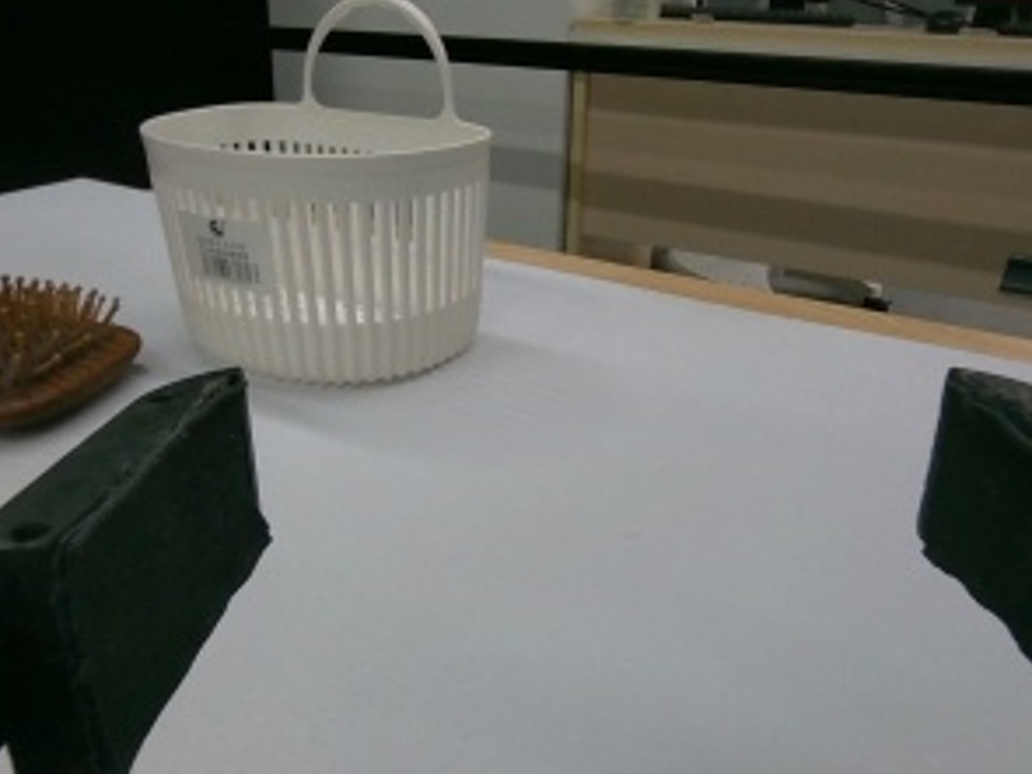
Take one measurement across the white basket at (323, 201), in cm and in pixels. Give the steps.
Physical span ≈ 14.3 cm
Edges: (165, 237), (489, 160)
Span in pixels = sqrt((489 - 165)^2 + (237 - 160)^2) = 333 px
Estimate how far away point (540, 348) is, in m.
0.373
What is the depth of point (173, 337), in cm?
37.0
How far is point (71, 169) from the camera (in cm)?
145.3
